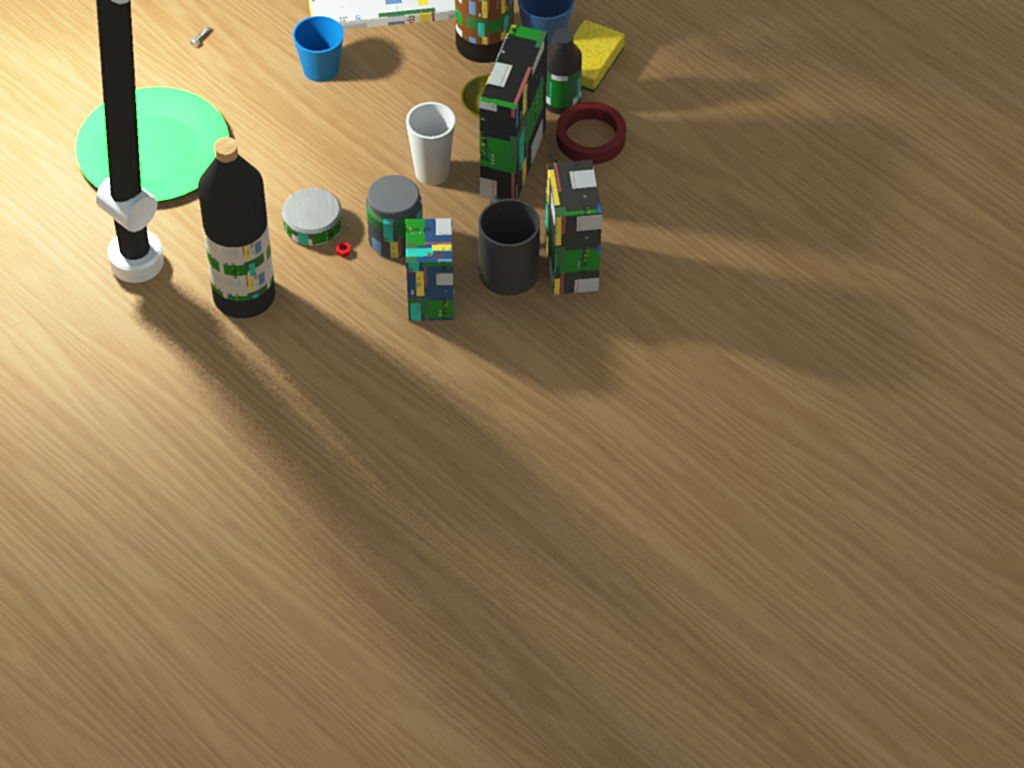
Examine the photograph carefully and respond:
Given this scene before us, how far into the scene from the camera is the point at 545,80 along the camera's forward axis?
12.521 feet

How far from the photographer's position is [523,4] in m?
3.974

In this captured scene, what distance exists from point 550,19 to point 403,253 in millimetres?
446

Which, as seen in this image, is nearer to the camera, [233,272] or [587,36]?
[233,272]

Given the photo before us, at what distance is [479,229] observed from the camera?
3.654m

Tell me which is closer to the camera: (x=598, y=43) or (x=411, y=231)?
(x=411, y=231)

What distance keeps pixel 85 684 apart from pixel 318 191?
2.729ft

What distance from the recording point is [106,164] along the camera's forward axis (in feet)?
12.648

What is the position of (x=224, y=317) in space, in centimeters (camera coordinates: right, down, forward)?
(-40.0, -9.3, 369.7)

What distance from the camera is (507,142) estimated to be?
3.719m

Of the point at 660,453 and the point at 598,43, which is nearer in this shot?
the point at 660,453

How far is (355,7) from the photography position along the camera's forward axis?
158.71 inches

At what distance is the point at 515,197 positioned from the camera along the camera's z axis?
3808mm

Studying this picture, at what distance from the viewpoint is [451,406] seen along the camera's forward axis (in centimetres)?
360.7

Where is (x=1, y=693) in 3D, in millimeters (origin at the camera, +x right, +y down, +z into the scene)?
(-642, 389, 3338)

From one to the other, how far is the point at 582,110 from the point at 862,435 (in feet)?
2.231

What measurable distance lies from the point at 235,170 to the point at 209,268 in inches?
8.22
